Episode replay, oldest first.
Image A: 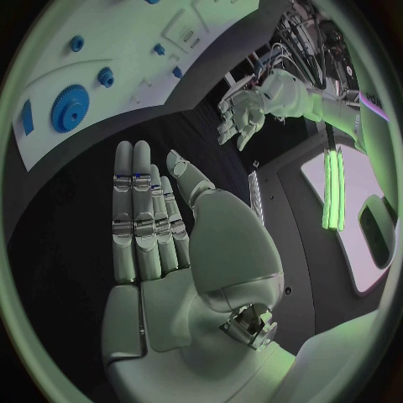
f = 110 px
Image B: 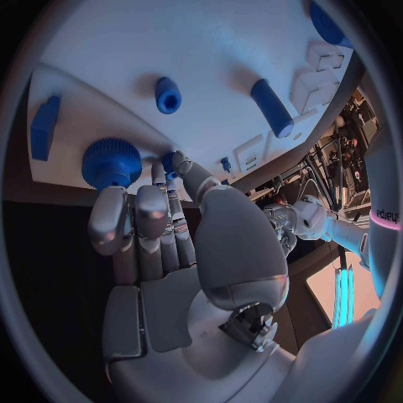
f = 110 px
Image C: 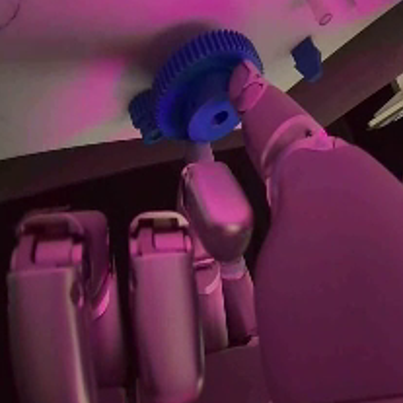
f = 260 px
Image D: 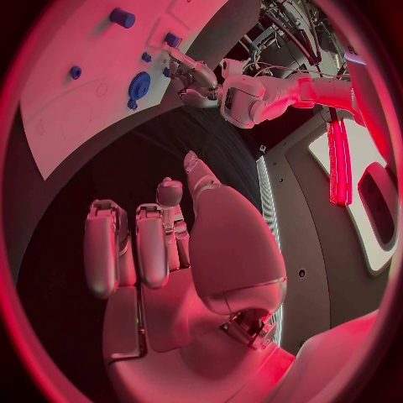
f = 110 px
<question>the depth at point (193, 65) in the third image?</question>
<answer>From the lens, point (193, 65) in the third image is about 0.12 m away.</answer>
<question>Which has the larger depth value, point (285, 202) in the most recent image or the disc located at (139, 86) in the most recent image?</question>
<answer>Checking point (285, 202) in the most recent image against the disc located at (139, 86) in the most recent image, the farther from the camera turns out to be point (285, 202) in the most recent image.</answer>
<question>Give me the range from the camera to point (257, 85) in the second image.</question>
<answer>From the look of it, point (257, 85) in the second image is 0.06 m from the camera.</answer>
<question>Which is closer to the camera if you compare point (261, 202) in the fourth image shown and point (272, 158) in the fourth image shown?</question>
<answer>Of point (261, 202) in the fourth image shown and point (272, 158) in the fourth image shown, the camera is closer to point (261, 202) in the fourth image shown.</answer>
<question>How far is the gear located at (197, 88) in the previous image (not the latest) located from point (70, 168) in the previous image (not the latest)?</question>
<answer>Point (70, 168) in the previous image (not the latest) lies at a distance from the gear located at (197, 88) in the previous image (not the latest) of about 0.13 m.</answer>
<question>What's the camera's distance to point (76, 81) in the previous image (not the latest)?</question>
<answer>The distance from the camera to point (76, 81) in the previous image (not the latest) is 0.11 m.</answer>
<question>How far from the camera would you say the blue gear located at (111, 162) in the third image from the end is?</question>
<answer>The distance from the camera to the blue gear located at (111, 162) in the third image from the end is 0.08 m.</answer>
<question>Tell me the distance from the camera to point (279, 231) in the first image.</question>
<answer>In camera coordinates, point (279, 231) in the first image has a depth of 1.45 m.</answer>
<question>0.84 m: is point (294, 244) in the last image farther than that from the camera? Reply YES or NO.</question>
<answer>YES</answer>
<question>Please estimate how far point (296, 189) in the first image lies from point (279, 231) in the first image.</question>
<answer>Straight-line distance, point (296, 189) in the first image to point (279, 231) in the first image: 0.77 m.</answer>
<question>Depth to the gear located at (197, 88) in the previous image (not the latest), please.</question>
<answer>The range from the camera to the gear located at (197, 88) in the previous image (not the latest) is 0.12 m.</answer>
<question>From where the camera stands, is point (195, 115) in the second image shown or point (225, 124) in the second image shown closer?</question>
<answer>From the camera's viewpoint, the closer of point (195, 115) in the second image shown and point (225, 124) in the second image shown is point (195, 115) in the second image shown.</answer>
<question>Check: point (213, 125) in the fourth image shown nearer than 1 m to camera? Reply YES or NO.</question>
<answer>NO</answer>
